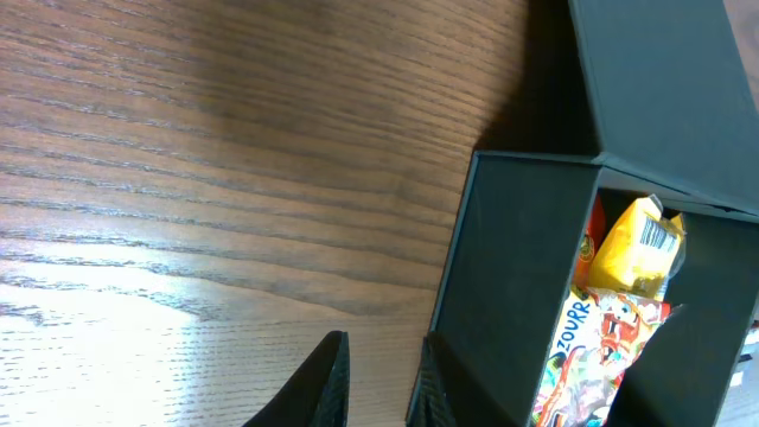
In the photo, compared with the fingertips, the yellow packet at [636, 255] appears higher.
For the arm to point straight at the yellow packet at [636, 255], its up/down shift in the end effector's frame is 5.6 cm down.
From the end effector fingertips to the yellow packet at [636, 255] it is 21.4 cm.
